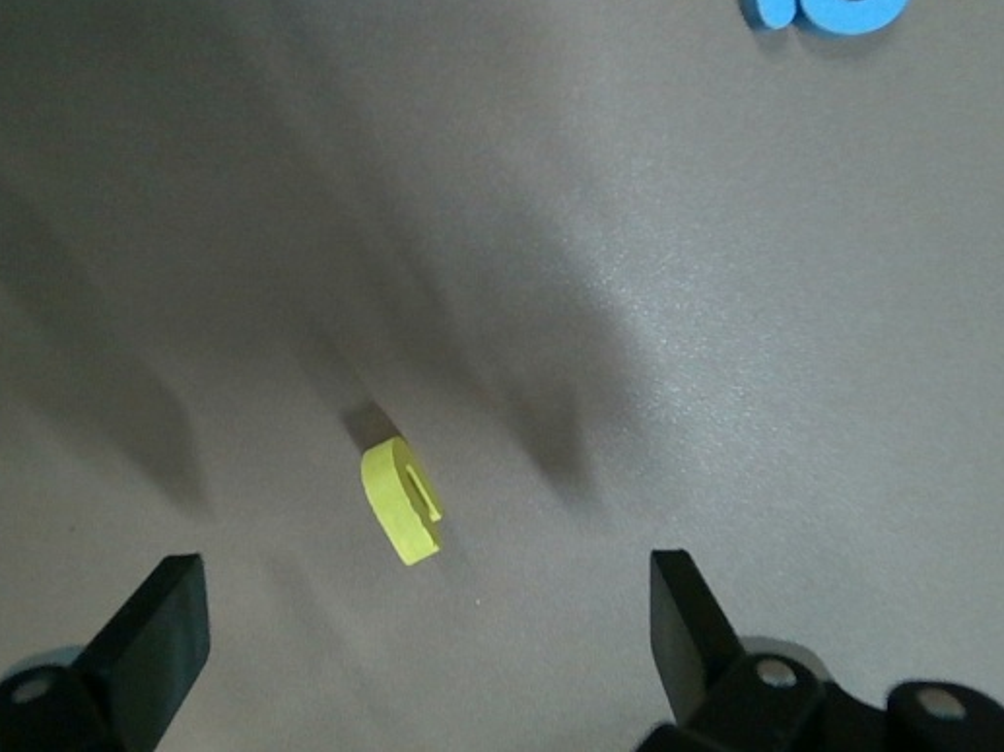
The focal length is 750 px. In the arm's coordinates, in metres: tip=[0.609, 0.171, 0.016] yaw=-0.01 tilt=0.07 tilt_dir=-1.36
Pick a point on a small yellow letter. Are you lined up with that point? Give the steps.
Small yellow letter: at (401, 502)
Where the gripper would land: (430, 562)
Offset right in the image ≈ -0.005 m
Offset up in the image ≈ 0.015 m
Image right, in the arm's axes = (cos(yaw), sin(yaw)) = (cos(-0.01), sin(-0.01)) = (1.000, -0.010)
Image up, in the arm's axes = (-sin(yaw), cos(yaw)) = (0.010, 1.000)
Move = offset right × image right + offset up × image up = -0.005 × (1.000, -0.010) + 0.015 × (0.010, 1.000) = (-0.005, 0.015) m
Target = tip + move = (0.609, 0.171) + (-0.005, 0.015) = (0.604, 0.186) m
Length of the move = √((-0.005)² + 0.015²) = 0.016 m
Lined up (within 0.02 m)? 0.016 < 0.02, so yes
